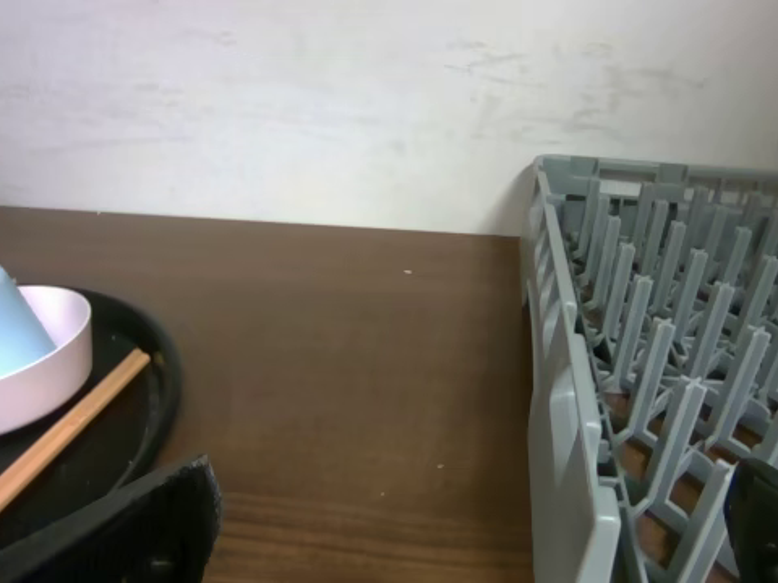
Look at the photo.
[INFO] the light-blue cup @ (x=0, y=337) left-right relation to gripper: left
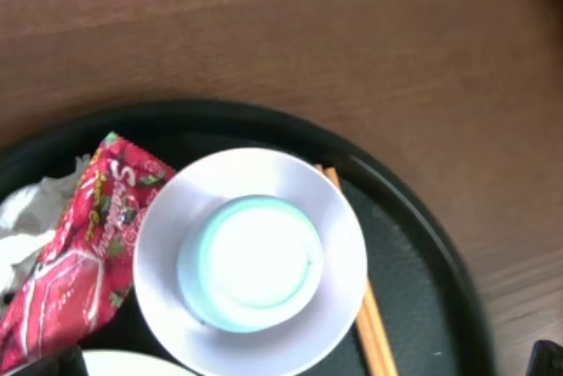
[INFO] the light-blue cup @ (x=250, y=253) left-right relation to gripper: left
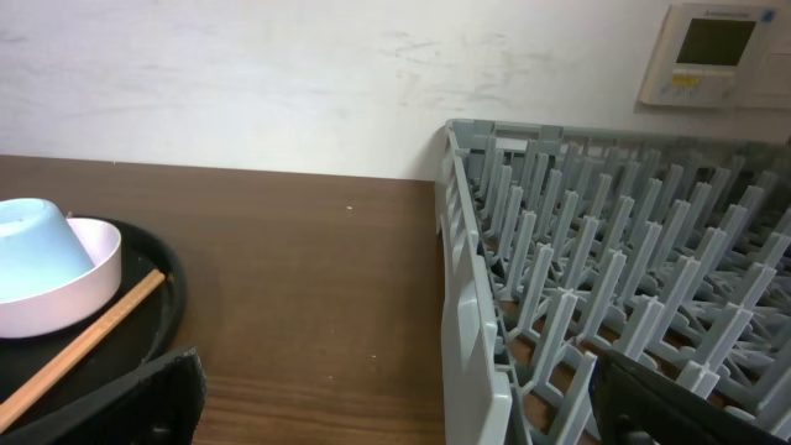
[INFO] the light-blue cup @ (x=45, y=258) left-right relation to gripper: left
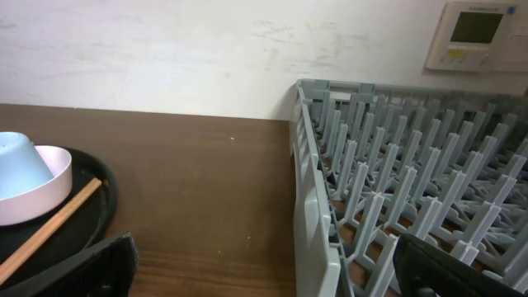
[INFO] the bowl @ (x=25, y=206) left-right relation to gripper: left
